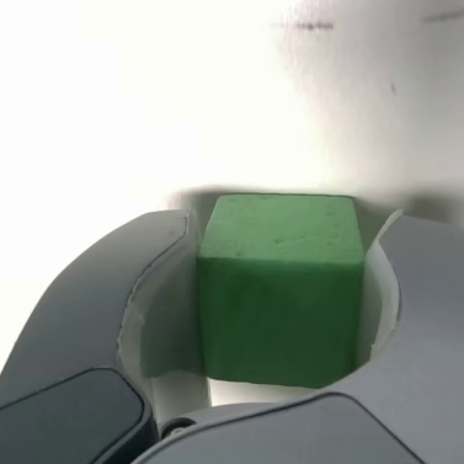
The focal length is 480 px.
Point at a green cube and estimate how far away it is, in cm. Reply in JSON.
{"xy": [280, 286], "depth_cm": 11.2}
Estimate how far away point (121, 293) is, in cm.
9.0
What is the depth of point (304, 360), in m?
0.120
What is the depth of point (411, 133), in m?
0.131
